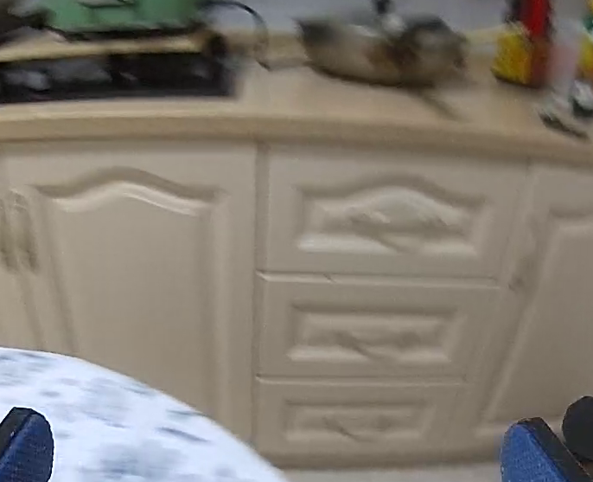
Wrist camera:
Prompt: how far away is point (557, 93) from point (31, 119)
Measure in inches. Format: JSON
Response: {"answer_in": 40.0}

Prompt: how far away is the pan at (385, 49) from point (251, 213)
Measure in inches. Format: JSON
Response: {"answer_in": 15.1}

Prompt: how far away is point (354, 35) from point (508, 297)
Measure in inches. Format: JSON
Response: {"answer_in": 22.3}

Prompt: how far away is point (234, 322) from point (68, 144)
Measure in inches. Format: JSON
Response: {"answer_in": 16.9}

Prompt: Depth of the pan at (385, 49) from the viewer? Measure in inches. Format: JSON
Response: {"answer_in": 36.6}

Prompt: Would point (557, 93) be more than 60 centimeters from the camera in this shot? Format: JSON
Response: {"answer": true}

